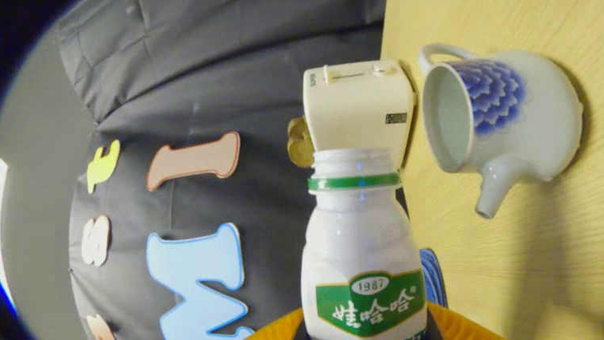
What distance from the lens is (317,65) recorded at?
0.753 meters

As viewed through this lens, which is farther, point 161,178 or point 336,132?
point 161,178

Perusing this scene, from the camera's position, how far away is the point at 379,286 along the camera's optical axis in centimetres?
7.9

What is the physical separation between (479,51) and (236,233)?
58.6 cm

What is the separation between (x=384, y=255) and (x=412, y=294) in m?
0.024

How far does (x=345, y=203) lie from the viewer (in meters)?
0.092

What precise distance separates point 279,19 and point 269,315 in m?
0.952

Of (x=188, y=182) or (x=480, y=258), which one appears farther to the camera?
(x=188, y=182)

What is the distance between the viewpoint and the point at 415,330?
0.080 meters

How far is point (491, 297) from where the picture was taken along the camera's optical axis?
0.167m

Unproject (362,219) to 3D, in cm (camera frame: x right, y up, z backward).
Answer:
(2.2, -2.0, -8.9)

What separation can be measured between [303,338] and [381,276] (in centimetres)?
5.2

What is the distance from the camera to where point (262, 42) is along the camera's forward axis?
30.95 inches

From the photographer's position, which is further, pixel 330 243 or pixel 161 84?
pixel 161 84

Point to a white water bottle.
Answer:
[366, 264]

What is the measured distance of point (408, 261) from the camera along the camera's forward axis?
86mm

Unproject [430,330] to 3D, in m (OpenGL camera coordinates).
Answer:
(0.054, -0.083, -0.083)

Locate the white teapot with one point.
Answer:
(500, 120)

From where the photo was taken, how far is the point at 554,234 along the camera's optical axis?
0.094m
